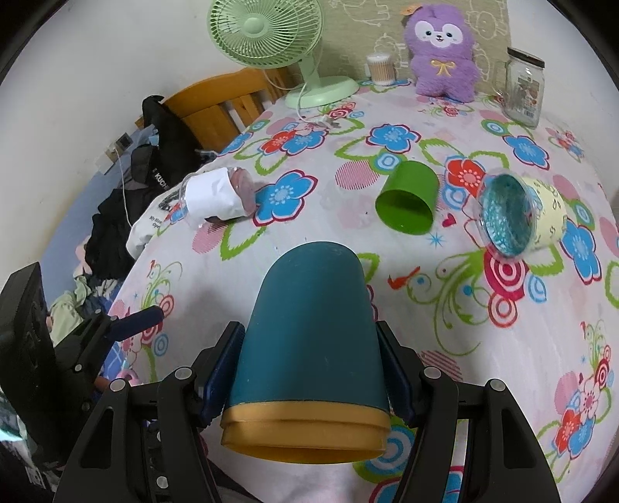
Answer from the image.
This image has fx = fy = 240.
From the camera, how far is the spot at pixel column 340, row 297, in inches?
3.8 inches
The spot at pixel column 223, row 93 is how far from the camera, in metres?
0.595 metres
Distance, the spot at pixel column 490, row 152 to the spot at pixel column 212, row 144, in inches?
38.7 inches
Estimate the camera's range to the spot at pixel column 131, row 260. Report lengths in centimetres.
77.4 centimetres
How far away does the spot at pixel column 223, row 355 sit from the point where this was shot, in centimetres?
8.6 centimetres
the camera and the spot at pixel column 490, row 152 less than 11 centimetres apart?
nope
